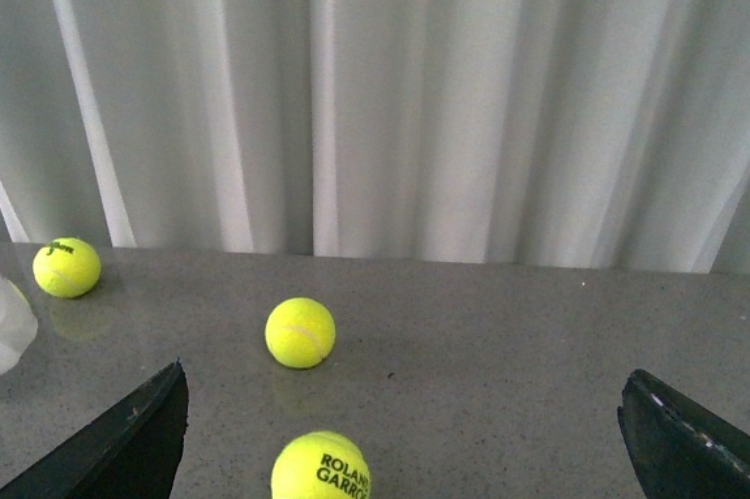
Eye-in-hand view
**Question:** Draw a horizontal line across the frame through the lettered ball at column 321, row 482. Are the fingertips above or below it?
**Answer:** above

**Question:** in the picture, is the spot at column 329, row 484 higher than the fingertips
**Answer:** no

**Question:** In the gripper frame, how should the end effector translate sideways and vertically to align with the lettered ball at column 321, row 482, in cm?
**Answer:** left 2.8 cm; down 20.7 cm

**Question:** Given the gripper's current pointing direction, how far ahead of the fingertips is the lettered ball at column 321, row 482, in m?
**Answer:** approx. 0.133 m

